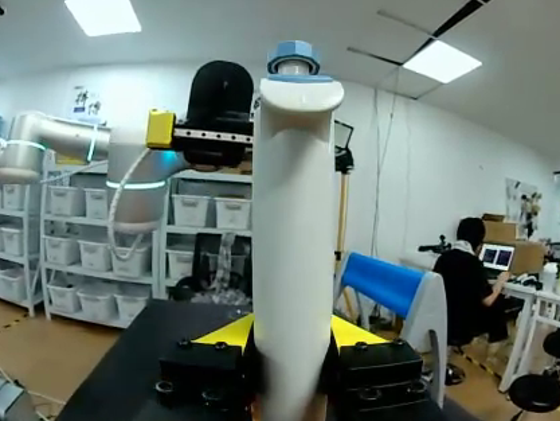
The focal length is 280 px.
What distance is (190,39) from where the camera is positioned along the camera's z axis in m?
2.177

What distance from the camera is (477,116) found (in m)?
3.066

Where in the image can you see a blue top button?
(293, 51)

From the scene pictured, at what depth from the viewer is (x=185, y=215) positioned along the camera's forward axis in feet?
6.744

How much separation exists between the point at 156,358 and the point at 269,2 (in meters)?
2.182

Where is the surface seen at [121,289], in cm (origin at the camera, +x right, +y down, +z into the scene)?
(-138.6, 67.9, 212.4)

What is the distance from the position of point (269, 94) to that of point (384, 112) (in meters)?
3.287

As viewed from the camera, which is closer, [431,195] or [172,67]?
[172,67]

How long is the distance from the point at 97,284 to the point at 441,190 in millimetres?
3836

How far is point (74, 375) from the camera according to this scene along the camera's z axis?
119.3 cm

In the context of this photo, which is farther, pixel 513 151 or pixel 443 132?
pixel 513 151

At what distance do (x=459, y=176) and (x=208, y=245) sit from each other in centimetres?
313.3

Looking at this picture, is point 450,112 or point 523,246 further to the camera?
point 450,112

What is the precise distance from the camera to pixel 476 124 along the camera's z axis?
322.4cm

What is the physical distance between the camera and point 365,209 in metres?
2.846

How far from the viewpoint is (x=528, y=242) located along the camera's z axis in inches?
98.81

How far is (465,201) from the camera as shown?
10.254 ft

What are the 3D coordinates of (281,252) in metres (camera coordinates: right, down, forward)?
(0.000, 0.012, 0.082)
